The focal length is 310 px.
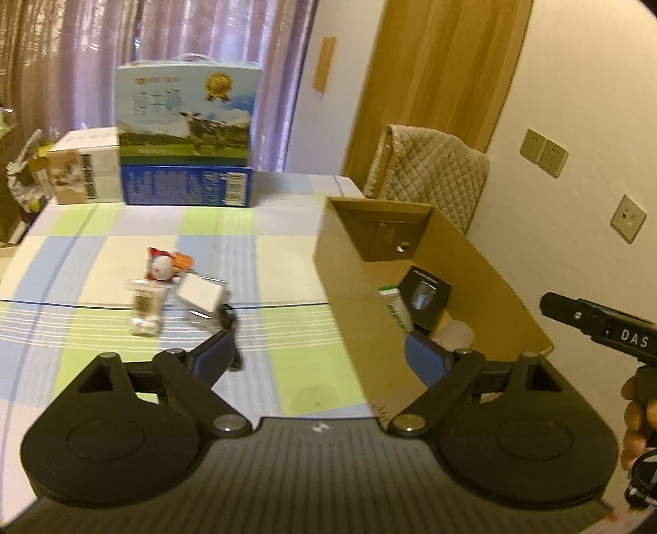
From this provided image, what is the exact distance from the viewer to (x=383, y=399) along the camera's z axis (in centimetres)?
31.1

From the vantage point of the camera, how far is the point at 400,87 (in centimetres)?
71.9

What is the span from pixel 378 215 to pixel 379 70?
0.453 meters

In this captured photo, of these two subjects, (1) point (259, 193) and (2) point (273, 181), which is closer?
(1) point (259, 193)

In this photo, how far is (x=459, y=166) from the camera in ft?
2.847

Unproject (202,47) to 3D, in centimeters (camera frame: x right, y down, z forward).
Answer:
(-57.3, -103.6, 114.7)

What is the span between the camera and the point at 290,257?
54.6 centimetres

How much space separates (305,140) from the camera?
124.8 cm

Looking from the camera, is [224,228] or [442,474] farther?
[224,228]

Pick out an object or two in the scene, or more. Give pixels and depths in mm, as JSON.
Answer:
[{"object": "blue box", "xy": [187, 185], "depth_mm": 569}, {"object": "checked tablecloth", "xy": [103, 230], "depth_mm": 484}]

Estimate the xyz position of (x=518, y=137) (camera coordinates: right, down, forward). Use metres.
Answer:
(0.633, -0.395, 0.774)

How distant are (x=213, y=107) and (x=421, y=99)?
58.2 cm

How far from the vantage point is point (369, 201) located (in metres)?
0.491

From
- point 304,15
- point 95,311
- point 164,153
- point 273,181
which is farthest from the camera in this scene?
point 304,15

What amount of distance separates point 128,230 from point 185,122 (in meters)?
0.230

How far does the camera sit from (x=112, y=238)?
47.6 cm

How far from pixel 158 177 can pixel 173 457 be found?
614 mm

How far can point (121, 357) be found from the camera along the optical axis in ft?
1.051
